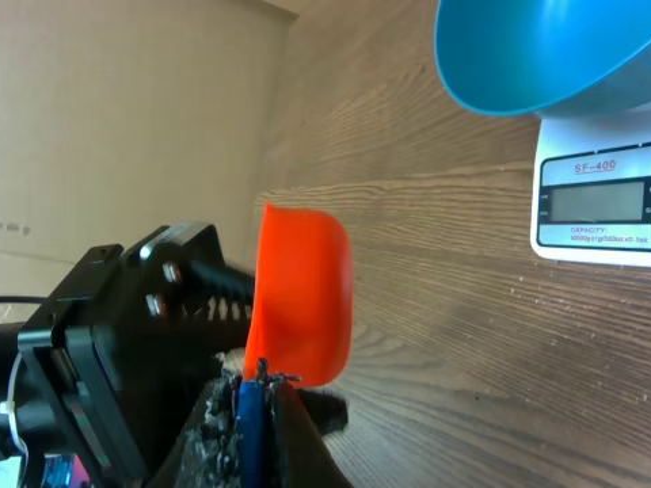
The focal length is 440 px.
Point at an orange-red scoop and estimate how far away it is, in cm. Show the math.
Pixel: (301, 313)
Edge pixels: (295, 372), (314, 211)
Size in the image = sqrt((314 - 295)^2 + (372 - 211)^2) = 162 px
True size: about 5.0 cm
Distance from the camera = focal length * true size / size in the image = 440 * 5.0 / 162 = 13.6 cm
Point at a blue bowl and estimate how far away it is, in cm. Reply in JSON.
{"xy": [548, 58], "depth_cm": 26.5}
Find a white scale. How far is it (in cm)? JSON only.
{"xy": [617, 161], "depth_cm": 23.7}
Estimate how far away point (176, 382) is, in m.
0.16
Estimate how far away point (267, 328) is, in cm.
12.6
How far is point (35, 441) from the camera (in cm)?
16.4
